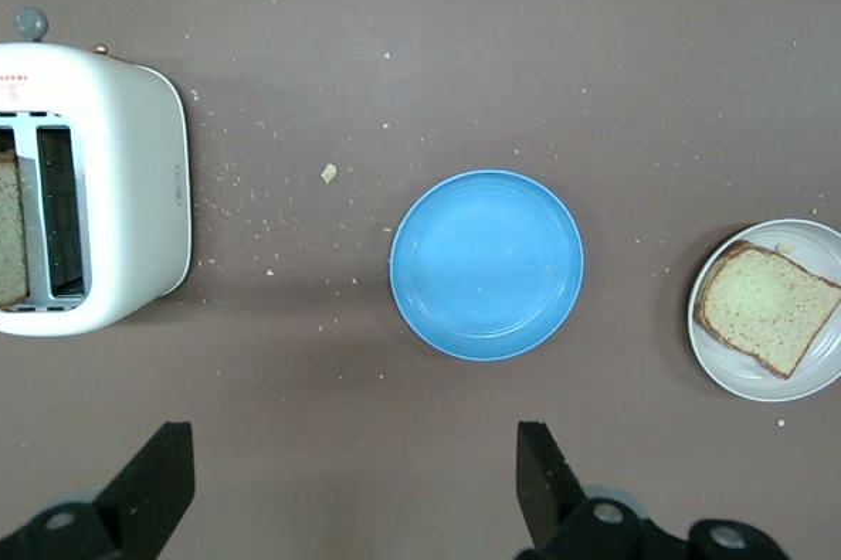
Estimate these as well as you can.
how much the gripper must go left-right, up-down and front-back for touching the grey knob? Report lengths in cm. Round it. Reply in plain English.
Roughly 26 centimetres to the left, 19 centimetres up and 26 centimetres forward.
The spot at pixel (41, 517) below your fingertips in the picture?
Yes.
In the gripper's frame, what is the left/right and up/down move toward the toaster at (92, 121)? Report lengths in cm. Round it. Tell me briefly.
Go 21 centimetres to the left and 12 centimetres up.
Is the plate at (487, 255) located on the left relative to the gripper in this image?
no
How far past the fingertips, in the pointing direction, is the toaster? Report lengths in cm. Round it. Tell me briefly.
25 centimetres or so.
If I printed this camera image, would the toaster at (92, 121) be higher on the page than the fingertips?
Yes.
